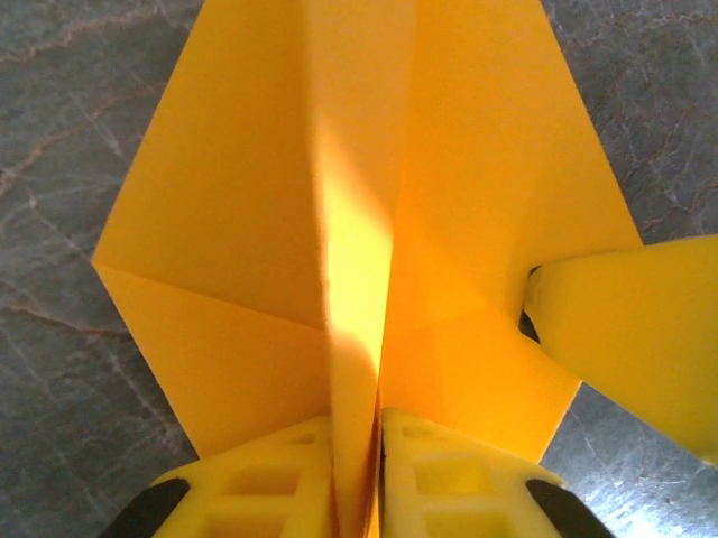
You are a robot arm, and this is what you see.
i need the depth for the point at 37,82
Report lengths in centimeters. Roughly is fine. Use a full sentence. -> Relative to the camera, the point at 37,82 sits at a depth of 7 cm.
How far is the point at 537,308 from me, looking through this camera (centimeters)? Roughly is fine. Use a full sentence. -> Along the camera's viewing axis, the point at 537,308 is 9 cm out.
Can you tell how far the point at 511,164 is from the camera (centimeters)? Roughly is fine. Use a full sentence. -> The point at 511,164 sits 10 cm from the camera.
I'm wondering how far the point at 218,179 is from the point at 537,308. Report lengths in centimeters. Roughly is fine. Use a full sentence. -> In the real scene, the point at 537,308 and the point at 218,179 are separated by 7 cm, point to point.
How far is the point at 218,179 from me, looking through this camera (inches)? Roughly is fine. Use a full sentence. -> Measured from the camera, the point at 218,179 is 3 in away.
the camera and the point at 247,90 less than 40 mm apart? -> no
